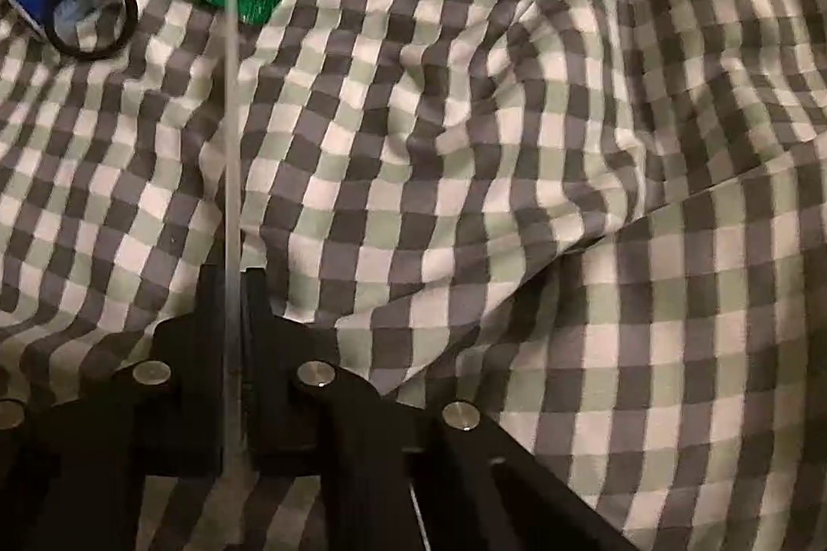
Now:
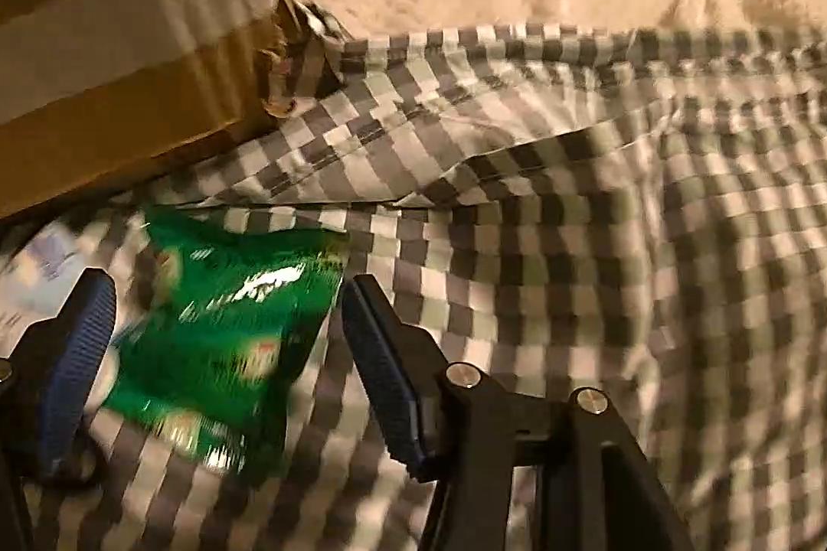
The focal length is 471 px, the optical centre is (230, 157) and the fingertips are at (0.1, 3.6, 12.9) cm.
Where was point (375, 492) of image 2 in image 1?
[365, 34]
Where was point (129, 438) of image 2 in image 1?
[157, 3]
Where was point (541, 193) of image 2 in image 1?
out of view
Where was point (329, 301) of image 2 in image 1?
out of view
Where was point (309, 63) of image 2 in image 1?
out of view
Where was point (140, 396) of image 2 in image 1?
out of view
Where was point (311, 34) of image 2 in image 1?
out of view
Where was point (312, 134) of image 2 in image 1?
out of view
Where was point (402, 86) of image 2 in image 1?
out of view
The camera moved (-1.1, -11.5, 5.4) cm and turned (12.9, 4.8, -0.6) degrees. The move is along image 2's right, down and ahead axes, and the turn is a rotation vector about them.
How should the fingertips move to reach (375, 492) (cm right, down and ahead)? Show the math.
Same point in image 1: (365, 34)
Lens distortion: too large to triangulate
Estimated depth: about 11.5 cm
Right of the camera: about 4.6 cm
Down from the camera: about 10.5 cm
From the fingertips = (right, down, depth) - fingertips = (4.6, 10.5, 11.5) - (0.1, 3.6, 12.9) = (4.5, 6.9, -1.4) cm
Between the fingers? no
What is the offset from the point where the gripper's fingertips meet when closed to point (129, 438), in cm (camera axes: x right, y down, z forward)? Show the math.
Same point in image 1: (157, 3)
Lens distortion: too large to triangulate
Estimated depth: about 13.6 cm
Right of the camera: about -3.4 cm
Down from the camera: about 9.5 cm
From the fingertips = (right, down, depth) - fingertips = (-3.4, 9.5, 13.6) - (0.1, 3.6, 12.9) = (-3.5, 5.9, 0.7) cm
Between the fingers? no
